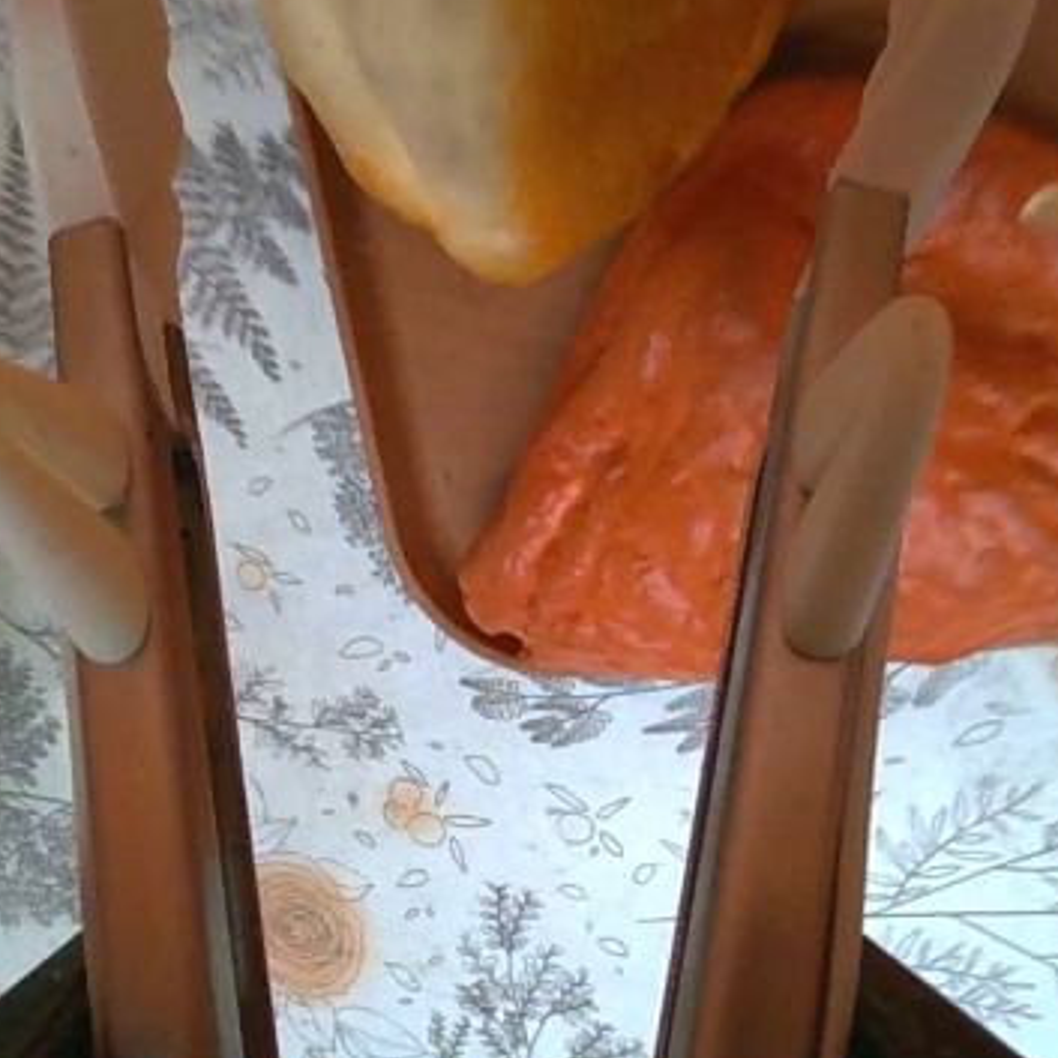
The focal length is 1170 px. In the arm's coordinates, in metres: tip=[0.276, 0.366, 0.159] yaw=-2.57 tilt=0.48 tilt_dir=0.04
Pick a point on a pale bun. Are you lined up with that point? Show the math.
Pale bun: at (523, 67)
Spot straight below the gripper: (460, 977)
Error right in the picture ~ -0.027 m, after correcting for the viewing angle (in raw pixels, the point is right of the landing spot)
Error up in the picture ~ 0.087 m
Picture right, in the arm's axes = (cos(yaw), sin(yaw)) = (cos(-2.57), sin(-2.57)) = (-0.841, -0.541)
Picture up, in the arm's axes = (-sin(yaw), cos(yaw)) = (0.541, -0.841)
Move = error right * picture right + error up * picture up = -0.027 * (-0.841, -0.541) + 0.087 * (0.541, -0.841) = (0.070, -0.059) m
New position = tip + move = (0.276, 0.366) + (0.070, -0.059) = (0.346, 0.307) m
Distance to move = sqrt(0.070**2 + (-0.059)**2) = 0.092 m
Lined up (within 0.02 m)? 0.092 >= 0.02, so no
